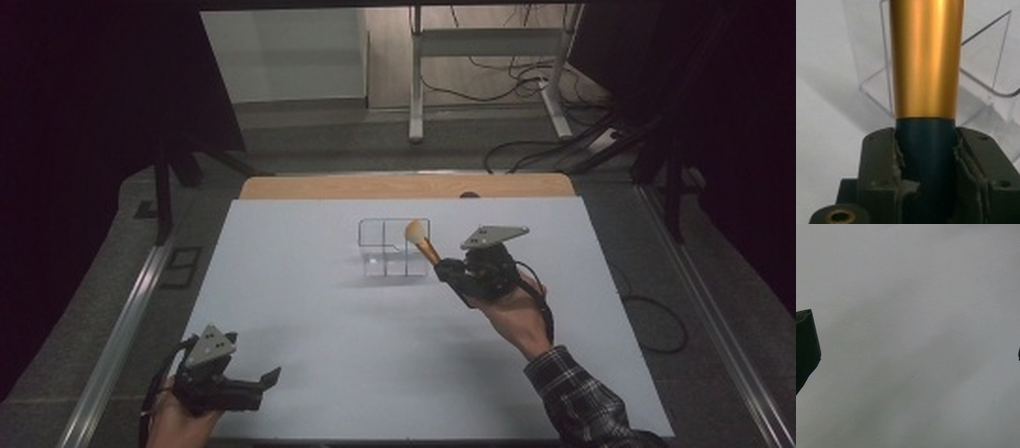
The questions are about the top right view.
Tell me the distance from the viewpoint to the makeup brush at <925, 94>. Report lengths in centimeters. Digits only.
8.9
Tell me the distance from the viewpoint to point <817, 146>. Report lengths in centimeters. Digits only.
25.5
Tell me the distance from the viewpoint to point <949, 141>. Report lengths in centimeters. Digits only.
9.2
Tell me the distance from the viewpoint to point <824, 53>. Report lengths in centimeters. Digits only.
31.7
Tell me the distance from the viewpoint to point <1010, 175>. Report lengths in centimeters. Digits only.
7.6
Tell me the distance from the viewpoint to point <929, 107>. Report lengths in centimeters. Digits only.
9.0
